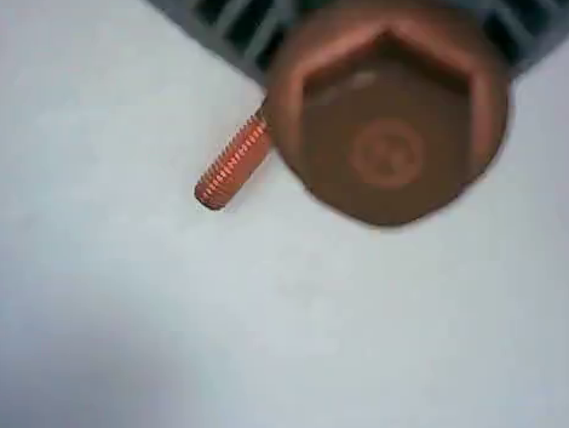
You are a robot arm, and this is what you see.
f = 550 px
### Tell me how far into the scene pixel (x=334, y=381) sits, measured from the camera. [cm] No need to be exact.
29 cm.

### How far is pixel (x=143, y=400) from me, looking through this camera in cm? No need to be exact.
29 cm.

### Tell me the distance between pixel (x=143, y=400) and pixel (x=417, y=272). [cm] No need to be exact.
16 cm.

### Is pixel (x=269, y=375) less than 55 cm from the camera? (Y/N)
Y.

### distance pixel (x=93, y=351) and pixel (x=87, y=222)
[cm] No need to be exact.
7 cm.

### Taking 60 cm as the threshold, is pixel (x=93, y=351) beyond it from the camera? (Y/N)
N.

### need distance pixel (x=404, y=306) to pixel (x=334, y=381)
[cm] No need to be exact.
6 cm.

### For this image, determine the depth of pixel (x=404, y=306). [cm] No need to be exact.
31 cm.

